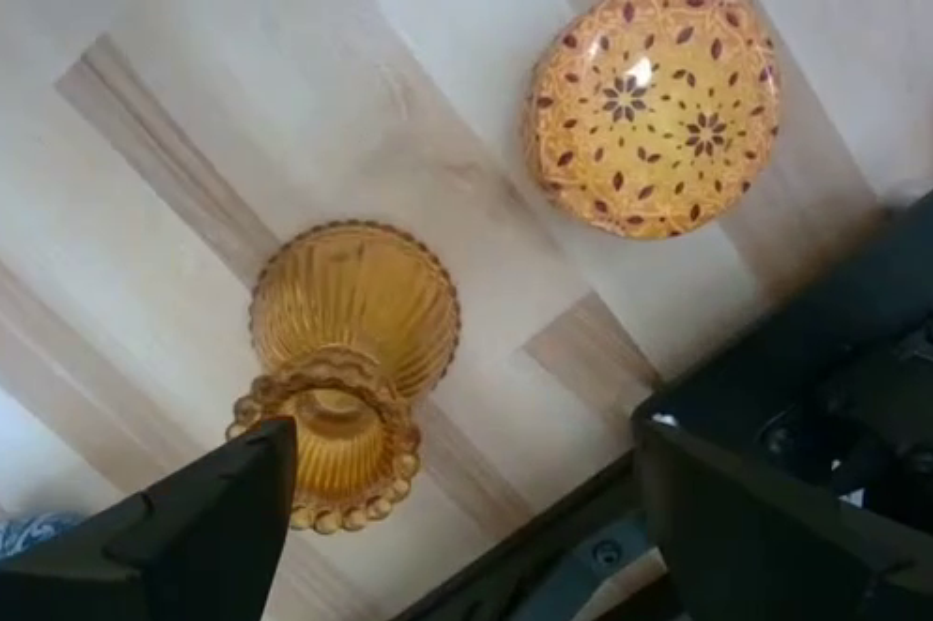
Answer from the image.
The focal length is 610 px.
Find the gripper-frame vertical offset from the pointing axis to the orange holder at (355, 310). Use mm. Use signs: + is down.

-6

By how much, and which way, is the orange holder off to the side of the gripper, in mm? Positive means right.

-25

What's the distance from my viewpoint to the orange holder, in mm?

163

